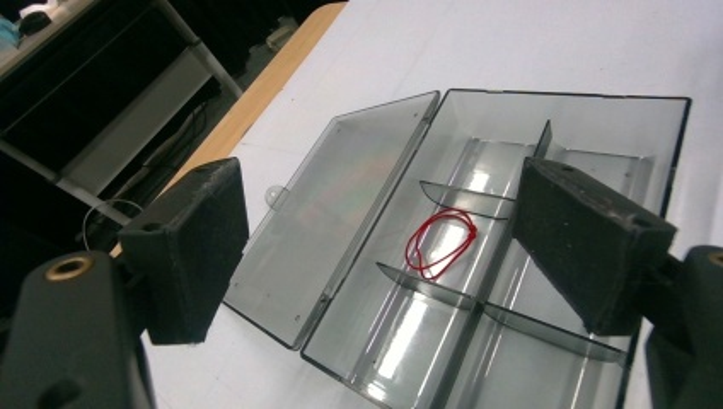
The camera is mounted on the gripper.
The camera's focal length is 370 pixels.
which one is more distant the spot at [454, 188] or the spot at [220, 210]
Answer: the spot at [454, 188]
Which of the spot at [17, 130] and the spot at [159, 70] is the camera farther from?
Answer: the spot at [159, 70]
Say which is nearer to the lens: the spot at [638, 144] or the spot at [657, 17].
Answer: the spot at [638, 144]
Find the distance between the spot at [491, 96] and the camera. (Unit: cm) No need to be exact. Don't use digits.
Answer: twenty-two centimetres
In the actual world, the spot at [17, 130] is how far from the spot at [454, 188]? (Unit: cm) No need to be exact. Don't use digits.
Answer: one hundred sixty-two centimetres
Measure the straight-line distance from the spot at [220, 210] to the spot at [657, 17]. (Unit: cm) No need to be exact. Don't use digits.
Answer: thirty-three centimetres
